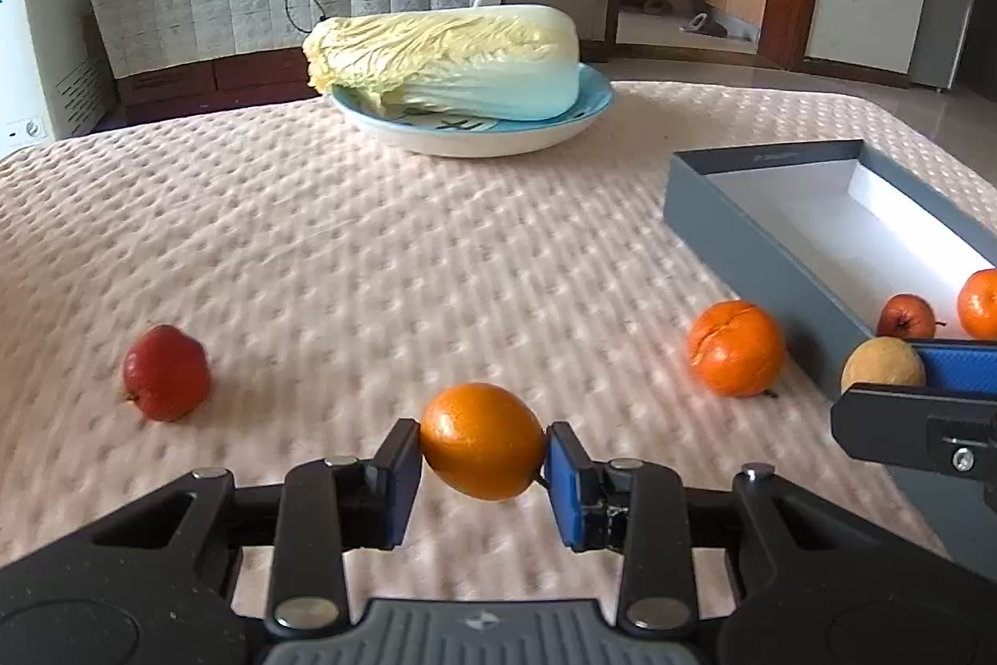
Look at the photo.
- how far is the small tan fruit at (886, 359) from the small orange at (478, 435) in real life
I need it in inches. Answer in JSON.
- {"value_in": 4.1}
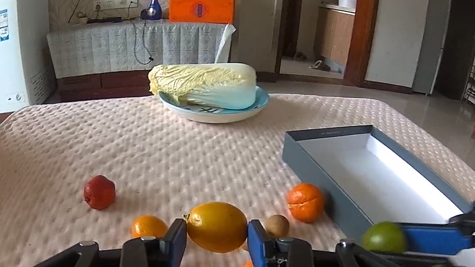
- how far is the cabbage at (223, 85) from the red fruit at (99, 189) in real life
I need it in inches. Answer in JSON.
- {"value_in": 11.2}
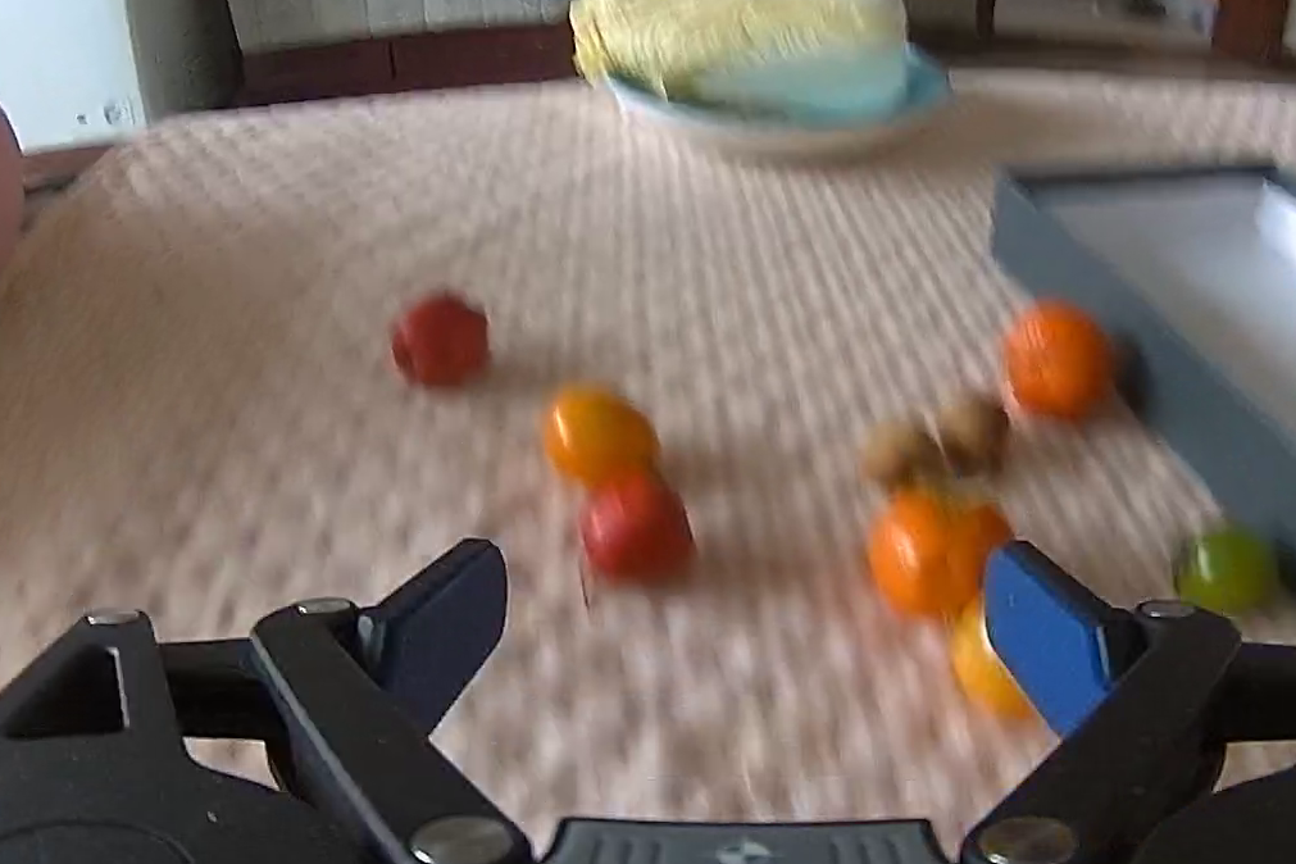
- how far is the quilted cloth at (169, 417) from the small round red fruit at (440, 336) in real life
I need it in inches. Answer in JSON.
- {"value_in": 4.4}
